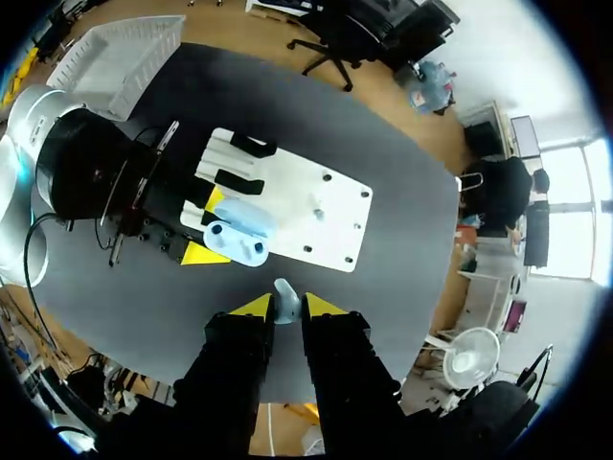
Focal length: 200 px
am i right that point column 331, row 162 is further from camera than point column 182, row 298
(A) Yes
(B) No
(A) Yes
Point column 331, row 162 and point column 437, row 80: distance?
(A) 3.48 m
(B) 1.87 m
(B) 1.87 m
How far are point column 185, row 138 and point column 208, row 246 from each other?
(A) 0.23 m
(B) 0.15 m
(A) 0.23 m
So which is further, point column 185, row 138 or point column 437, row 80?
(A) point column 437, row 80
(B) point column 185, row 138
(A) point column 437, row 80
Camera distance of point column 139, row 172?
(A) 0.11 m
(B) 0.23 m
(A) 0.11 m
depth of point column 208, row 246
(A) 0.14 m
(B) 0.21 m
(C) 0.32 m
(A) 0.14 m
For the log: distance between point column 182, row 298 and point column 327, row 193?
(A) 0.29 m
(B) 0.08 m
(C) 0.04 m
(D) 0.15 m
(A) 0.29 m
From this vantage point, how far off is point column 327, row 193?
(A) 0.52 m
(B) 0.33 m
(B) 0.33 m
